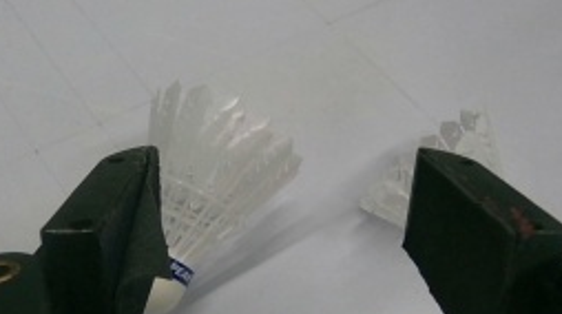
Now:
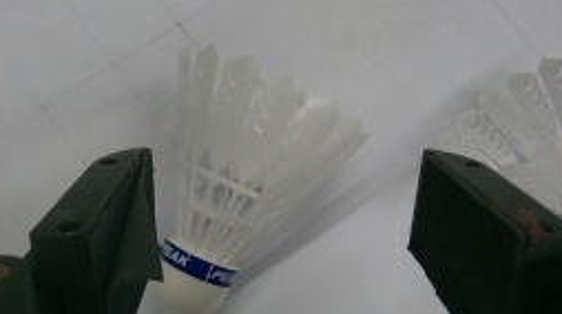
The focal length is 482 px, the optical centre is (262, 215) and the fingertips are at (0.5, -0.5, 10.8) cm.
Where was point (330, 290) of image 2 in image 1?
[278, 306]
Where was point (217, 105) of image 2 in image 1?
[179, 122]
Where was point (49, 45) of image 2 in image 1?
[48, 108]
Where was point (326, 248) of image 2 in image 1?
[274, 270]
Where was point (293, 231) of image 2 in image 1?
[244, 254]
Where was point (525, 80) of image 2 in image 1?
[432, 140]
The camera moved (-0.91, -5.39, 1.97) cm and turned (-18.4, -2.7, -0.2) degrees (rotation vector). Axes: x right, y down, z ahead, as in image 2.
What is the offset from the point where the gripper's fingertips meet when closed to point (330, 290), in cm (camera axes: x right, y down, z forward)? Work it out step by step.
Match in image 1: (278, 306)
Lens distortion: small
Without the rotation = (278, 306) rotated by (18.4, 2.7, 0.2) degrees = (301, 150)
Shift in y = 150 - 290 = -140 px
Pixels from centre = 150 - 215 = -65 px
Depth = (focal length × move down - pixels from centre × move ahead) / shift = (482 × (-5.39) - (-65) × 1.97) / (-140) = (-2597.98 - (-128.05)) / (-140) = -2469.93 / (-140) = 17.6 cm
Right of the camera = (x - centre x) × depth / focal length = (330 - 262) × 17.6 / 482 = 2.5 cm
Down from the camera = (y - centre y) × depth / focal length = (290 - 215) × 17.6 / 482 = 2.7 cm
From the fingertips = (right, down, depth) - fingertips = (2.5, 2.7, 17.6) - (0.5, -0.5, 10.8) = (2.0, 3.2, 6.8) cm
Between the fingers? no
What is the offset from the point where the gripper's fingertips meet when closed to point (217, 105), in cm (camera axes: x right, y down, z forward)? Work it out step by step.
Match in image 1: (179, 122)
Lens distortion: small
Without the rotation = (179, 122) rotated by (18.4, 2.7, 0.2) degrees = (194, -55)
Shift in y = -55 - 105 = -160 px
Pixels from centre = -55 - 215 = -270 px
Depth = (focal length × move down - pixels from centre × move ahead) / shift = (482 × (-5.39) - (-270) × 1.97) / (-160) = (-2597.98 - (-531.9)) / (-160) = -2066.08 / (-160) = 12.9 cm
Right of the camera = (x - centre x) × depth / focal length = (217 - 262) × 12.9 / 482 = -1.2 cm
Down from the camera = (y - centre y) × depth / focal length = (105 - 215) × 12.9 / 482 = -2.9 cm
From the fingertips = (right, down, depth) - fingertips = (-1.2, -2.9, 12.9) - (0.5, -0.5, 10.8) = (-1.7, -2.4, 2.1) cm
Between the fingers? no
